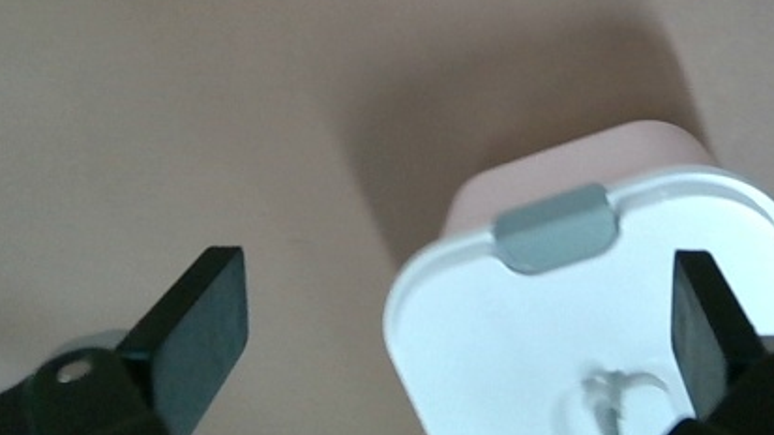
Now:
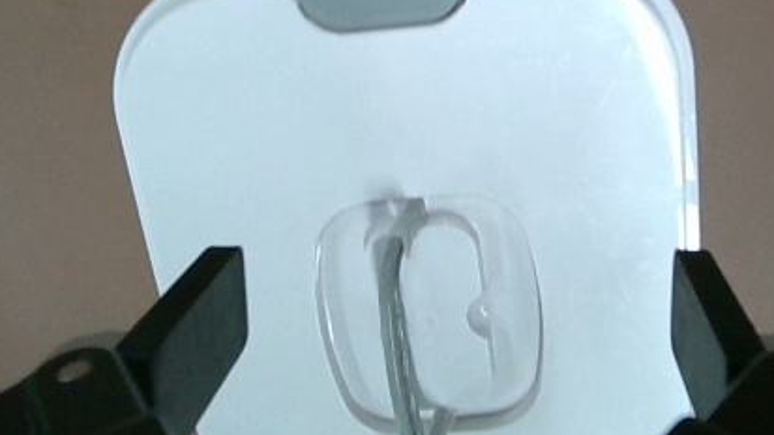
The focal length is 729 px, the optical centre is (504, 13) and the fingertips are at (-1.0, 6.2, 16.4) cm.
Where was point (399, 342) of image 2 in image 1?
out of view
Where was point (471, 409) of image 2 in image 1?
out of view
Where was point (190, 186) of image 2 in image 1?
[456, 401]
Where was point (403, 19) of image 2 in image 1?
[579, 255]
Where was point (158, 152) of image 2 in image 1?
[429, 383]
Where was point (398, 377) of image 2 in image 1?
out of view
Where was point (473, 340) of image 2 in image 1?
out of view
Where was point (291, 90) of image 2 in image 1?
[511, 319]
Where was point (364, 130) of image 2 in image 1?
[568, 333]
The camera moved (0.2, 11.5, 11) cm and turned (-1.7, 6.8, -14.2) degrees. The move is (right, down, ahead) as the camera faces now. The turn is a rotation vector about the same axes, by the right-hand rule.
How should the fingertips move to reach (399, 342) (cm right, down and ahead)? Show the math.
Same point in image 1: out of view, so can't triangulate
Depth: about 31.4 cm
Right of the camera: about -4.6 cm
Down from the camera: about 14.3 cm
Offset = (right, down, depth) - fingertips = (-4.6, 14.3, 31.4) - (-1.0, 6.2, 16.4) = (-3.6, 8.1, 15.0) cm
Would closing now pinch that exact spot? no
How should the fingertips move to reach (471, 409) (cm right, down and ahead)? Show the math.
Same point in image 1: out of view, so can't triangulate
Depth: about 33.6 cm
Right of the camera = (x - centre x) * depth / focal length = (471 - 504) * 33.6 / 729 = -1.5 cm
Down from the camera = (y - centre y) * depth / focal length = (409 - 13) * 33.6 / 729 = 18.3 cm
Offset = (right, down, depth) - fingertips = (-1.5, 18.3, 33.6) - (-1.0, 6.2, 16.4) = (-0.5, 12.1, 17.2) cm
Would closing now pinch that exact spot? no
